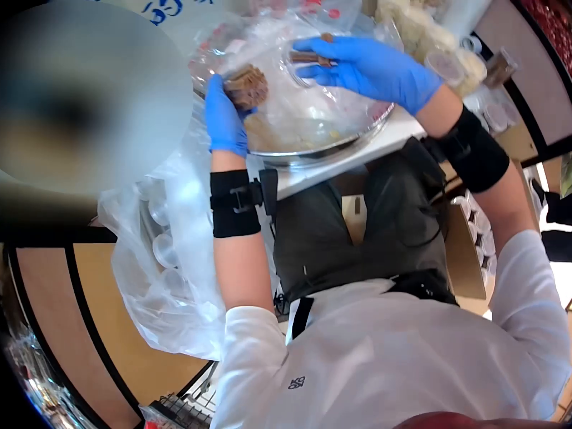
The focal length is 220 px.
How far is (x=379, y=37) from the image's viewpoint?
26.1 cm

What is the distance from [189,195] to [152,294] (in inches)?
7.23

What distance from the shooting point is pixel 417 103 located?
0.188 meters

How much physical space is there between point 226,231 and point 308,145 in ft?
0.730

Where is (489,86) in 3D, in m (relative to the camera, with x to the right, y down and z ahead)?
(0.549, -0.361, 0.320)

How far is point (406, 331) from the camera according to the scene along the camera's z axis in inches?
8.68

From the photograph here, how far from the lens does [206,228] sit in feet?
1.173

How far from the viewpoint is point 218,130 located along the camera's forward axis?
290 mm

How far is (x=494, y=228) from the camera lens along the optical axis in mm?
205

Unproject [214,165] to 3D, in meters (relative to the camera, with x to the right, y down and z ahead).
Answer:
(-0.105, -0.070, 0.300)

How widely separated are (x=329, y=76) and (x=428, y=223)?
383 millimetres

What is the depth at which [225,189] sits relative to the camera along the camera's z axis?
31.5 cm

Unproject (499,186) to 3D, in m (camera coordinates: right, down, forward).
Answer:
(0.263, -0.034, 0.172)

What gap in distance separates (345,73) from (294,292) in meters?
0.454

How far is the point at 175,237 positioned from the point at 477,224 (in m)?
0.727

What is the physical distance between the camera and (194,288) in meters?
0.318

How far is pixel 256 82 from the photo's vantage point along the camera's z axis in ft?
0.934
